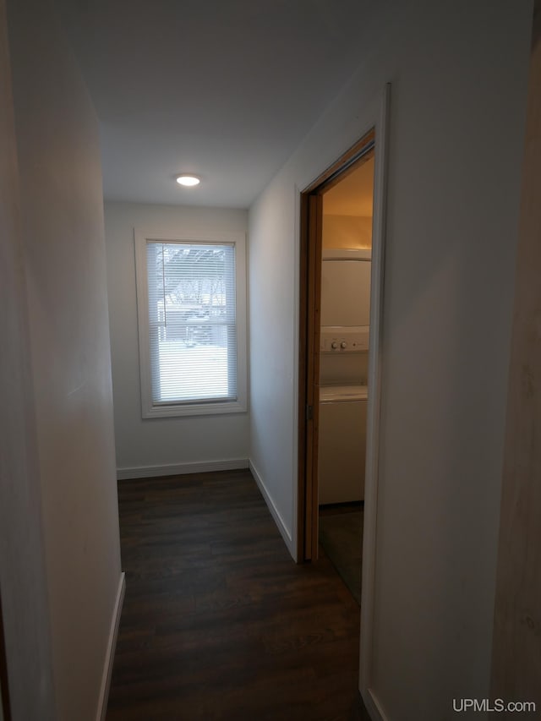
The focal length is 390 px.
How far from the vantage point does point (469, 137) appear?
3.10 ft

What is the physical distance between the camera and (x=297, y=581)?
232 cm

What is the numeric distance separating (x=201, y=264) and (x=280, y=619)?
9.52ft

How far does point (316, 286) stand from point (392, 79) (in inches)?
45.3

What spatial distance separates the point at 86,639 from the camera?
131 cm

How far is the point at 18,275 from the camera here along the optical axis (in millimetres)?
621

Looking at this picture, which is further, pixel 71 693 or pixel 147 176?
pixel 147 176

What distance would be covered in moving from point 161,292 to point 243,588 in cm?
255

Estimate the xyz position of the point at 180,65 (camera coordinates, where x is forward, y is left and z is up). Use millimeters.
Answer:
(1485, 347, 1137)

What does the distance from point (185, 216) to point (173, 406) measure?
5.91 ft

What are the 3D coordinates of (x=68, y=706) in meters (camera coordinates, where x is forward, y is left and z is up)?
(1.08, 0.56, -0.97)

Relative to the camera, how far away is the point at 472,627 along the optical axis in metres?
0.98

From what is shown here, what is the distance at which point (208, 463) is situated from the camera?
3.89 m

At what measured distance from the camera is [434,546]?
1.12m

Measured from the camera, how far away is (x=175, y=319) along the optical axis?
3.69m

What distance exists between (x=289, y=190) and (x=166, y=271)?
5.33 ft

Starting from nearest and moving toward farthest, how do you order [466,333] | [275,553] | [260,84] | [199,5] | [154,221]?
[466,333], [199,5], [260,84], [275,553], [154,221]

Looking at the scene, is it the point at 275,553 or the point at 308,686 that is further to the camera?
the point at 275,553

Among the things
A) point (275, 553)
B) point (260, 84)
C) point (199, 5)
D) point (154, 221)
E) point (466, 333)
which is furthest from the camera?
point (154, 221)

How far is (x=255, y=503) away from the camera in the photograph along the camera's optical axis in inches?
129

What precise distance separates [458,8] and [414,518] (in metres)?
1.39

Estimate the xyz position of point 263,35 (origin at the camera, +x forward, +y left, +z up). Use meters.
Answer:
(1.32, 0.02, 1.11)
